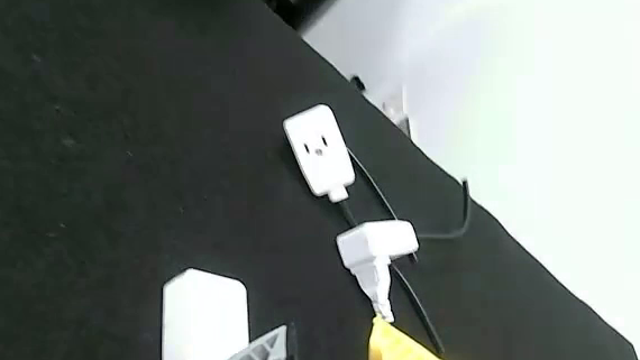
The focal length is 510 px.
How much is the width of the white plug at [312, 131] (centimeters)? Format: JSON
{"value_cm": 3.1}
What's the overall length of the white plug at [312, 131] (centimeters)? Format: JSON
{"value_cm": 5.8}
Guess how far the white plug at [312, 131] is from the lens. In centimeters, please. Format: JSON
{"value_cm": 30.6}
